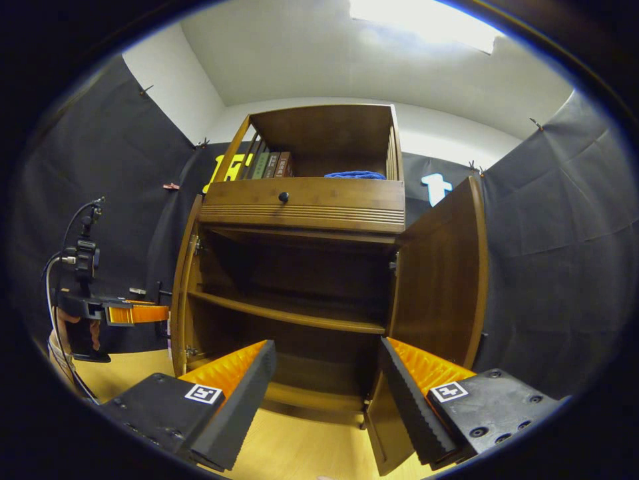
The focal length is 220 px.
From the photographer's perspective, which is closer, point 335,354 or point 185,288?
point 185,288

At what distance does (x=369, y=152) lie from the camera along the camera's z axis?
34.66 inches

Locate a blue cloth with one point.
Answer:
[354, 175]

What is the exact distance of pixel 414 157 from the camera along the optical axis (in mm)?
1128

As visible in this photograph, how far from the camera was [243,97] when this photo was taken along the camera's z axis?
6.207ft

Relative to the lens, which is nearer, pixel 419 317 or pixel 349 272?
pixel 419 317

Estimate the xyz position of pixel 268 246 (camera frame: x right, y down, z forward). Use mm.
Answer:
(-191, 26, 782)

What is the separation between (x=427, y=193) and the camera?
1.024 metres

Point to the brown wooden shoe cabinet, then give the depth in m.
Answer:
(304,208), 0.491 m

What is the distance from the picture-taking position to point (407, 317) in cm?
30.2

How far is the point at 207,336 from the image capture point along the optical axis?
54.2 centimetres

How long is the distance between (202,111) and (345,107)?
1975mm

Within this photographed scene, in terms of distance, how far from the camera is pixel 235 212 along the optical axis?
0.525m

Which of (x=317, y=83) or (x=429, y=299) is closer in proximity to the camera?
(x=429, y=299)

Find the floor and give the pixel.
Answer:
[297,453]

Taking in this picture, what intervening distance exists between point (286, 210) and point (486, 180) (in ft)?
4.103

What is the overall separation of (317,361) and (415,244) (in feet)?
2.083

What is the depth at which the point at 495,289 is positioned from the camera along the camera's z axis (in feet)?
2.433

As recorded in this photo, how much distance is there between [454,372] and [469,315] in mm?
81

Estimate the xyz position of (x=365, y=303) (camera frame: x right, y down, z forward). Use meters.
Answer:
(0.161, 0.252, 0.702)
